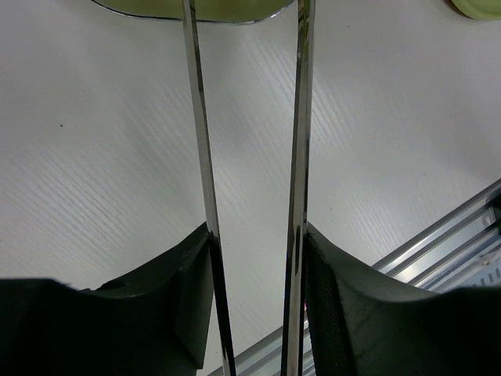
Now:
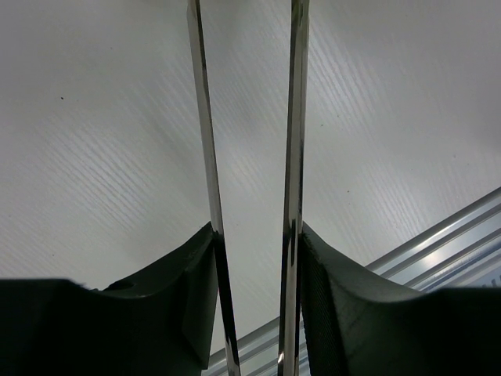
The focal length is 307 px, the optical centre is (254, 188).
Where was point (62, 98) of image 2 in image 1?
[61, 125]
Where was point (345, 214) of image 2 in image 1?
[329, 230]
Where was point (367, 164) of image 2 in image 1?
[347, 183]
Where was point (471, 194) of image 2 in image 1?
[441, 209]
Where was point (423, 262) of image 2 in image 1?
[402, 274]
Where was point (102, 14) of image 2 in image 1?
[103, 49]
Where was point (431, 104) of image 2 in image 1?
[401, 128]
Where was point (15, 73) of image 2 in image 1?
[17, 102]
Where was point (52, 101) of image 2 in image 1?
[51, 128]
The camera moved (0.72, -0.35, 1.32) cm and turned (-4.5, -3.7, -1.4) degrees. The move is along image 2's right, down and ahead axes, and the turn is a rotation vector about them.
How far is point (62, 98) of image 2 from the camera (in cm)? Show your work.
Same point in image 1: (61, 125)
Lens distortion: small
With the camera's turn undone = (61, 125) rotated by (4.5, 3.7, 1.4) degrees = (86, 98)
Parallax in x = 86 - 62 = 24 px
Pixels from centre = 86 - 254 = -168 px
Depth = (focal length * move right - pixels from centre * move ahead) / parallax = (307 * 0.72 - (-168) * 1.32) / 24 = (221.04 - (-221.76)) / 24 = 442.8 / 24 = 18.4 cm
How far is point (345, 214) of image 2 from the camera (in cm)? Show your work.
Same point in image 1: (329, 230)
Lens distortion: small
With the camera's turn undone = (329, 230) rotated by (4.5, 3.7, 1.4) degrees = (349, 208)
Parallax in y = 208 - 214 = -6 px, too small to triangulate
Depth: about 25.4 cm
